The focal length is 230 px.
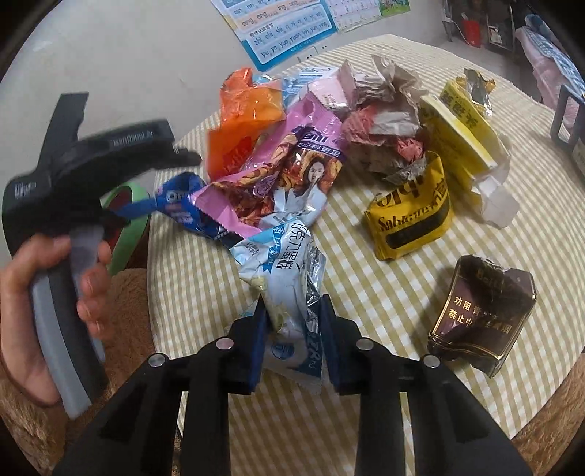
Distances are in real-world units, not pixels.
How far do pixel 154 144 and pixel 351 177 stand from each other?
0.14 m

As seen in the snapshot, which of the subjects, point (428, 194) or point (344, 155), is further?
point (344, 155)

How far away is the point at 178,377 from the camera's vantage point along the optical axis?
0.204 ft

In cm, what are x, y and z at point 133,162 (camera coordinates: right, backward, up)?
(-10.1, -10.8, 5.3)

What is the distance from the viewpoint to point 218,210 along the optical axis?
0.459 feet

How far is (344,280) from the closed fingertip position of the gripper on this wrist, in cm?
3.4

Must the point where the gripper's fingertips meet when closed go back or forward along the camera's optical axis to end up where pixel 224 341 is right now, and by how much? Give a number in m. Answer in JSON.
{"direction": "back", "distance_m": 0.051}

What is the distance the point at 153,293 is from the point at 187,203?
0.10 meters

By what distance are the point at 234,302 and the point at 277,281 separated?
0.07 metres

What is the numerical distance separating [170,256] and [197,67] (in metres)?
0.50

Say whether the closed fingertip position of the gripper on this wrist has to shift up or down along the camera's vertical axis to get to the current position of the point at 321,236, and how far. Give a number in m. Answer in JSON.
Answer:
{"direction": "up", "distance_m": 0.043}

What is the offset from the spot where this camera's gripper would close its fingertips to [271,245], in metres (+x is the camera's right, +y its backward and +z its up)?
(-0.012, 0.016, 0.037)

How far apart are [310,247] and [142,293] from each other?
0.619ft

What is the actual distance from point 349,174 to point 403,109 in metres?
0.07

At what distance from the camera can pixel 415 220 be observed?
107 mm

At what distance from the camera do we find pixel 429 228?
107 millimetres

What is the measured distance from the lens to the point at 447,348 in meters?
0.09

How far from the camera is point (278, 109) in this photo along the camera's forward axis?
13.5 centimetres

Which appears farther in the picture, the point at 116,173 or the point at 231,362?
the point at 116,173

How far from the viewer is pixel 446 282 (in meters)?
0.11

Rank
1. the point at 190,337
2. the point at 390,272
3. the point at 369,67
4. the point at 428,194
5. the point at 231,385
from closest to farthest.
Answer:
the point at 231,385
the point at 428,194
the point at 390,272
the point at 190,337
the point at 369,67

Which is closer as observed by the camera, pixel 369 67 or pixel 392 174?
pixel 392 174

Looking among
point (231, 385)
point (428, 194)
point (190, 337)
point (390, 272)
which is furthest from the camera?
point (190, 337)

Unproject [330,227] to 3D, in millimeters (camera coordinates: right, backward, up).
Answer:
(25, -152, 13)

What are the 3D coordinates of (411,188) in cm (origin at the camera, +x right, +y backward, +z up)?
(6.7, -11.2, 3.3)

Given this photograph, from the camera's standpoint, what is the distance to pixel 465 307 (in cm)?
9.0

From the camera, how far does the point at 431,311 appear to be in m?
0.10
